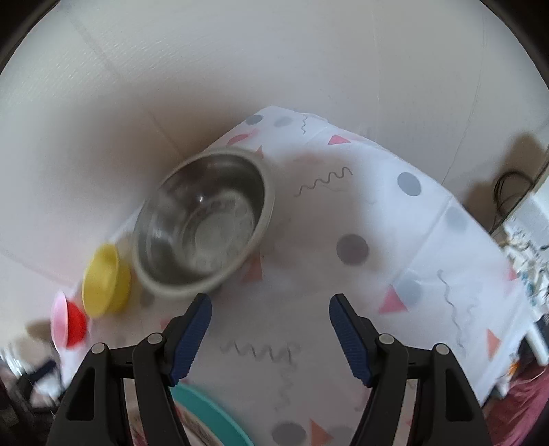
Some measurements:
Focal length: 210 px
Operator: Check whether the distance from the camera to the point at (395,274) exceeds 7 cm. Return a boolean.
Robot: true
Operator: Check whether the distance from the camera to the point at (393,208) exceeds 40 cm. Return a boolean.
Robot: false
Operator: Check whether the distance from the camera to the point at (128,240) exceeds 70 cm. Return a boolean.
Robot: false
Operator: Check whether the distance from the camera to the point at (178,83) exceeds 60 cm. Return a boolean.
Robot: false
